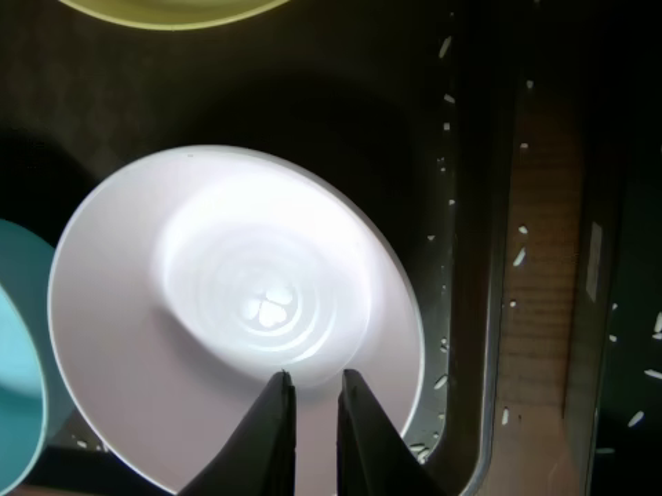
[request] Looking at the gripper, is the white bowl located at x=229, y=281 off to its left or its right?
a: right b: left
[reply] b
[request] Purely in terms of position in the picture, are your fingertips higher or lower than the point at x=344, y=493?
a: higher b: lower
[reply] a
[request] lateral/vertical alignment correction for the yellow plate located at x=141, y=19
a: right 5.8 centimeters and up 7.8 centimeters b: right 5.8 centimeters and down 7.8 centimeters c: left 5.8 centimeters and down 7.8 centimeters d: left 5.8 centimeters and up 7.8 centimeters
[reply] d
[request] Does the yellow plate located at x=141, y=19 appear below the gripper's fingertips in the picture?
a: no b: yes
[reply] a
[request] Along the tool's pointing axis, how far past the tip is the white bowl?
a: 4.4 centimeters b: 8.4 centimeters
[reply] b
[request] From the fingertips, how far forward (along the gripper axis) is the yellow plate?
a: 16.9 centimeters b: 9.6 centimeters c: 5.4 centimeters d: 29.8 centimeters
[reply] b
